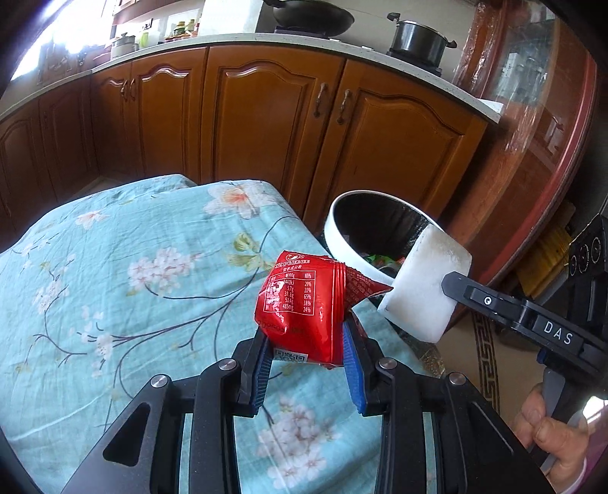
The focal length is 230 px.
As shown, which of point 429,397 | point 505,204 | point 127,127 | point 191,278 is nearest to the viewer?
point 429,397

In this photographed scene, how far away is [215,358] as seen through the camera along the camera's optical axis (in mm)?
159

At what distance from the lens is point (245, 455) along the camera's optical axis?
0.113m

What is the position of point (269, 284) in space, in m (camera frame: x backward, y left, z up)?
(-0.109, 0.017, -0.012)

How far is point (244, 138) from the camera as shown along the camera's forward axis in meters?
0.686

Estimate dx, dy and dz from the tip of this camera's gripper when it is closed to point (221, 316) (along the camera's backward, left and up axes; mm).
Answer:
(-55, 71, -14)

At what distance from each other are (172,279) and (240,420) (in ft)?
0.459

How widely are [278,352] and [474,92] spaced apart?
3.920ft

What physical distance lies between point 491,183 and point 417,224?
451mm

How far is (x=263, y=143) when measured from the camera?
26.95 inches

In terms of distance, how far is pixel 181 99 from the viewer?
2.016 feet

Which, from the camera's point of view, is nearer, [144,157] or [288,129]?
[288,129]

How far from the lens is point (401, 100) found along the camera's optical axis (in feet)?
1.598

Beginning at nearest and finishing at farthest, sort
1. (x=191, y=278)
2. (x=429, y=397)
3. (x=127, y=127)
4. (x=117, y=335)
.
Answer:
(x=429, y=397) → (x=117, y=335) → (x=191, y=278) → (x=127, y=127)

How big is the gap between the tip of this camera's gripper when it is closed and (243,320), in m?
0.078

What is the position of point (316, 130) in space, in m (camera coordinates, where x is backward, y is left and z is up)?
(-0.617, -0.032, 0.373)

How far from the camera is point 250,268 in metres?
0.226

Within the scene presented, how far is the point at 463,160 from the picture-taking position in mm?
533

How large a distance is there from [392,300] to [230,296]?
13.5cm

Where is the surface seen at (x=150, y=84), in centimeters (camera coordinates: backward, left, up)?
(-57.6, 60.9, 68.2)

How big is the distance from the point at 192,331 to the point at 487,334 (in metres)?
1.236

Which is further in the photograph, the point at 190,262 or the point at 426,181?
the point at 426,181

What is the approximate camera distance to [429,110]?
47.9cm

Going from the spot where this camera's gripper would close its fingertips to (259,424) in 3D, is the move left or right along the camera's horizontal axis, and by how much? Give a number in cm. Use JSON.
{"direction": "left", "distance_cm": 3.2}

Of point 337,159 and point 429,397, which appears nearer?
point 429,397

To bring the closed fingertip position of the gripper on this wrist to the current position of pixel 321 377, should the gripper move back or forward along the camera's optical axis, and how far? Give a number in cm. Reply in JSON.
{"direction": "forward", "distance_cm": 3.4}

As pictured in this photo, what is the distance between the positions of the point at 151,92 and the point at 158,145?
0.246 m
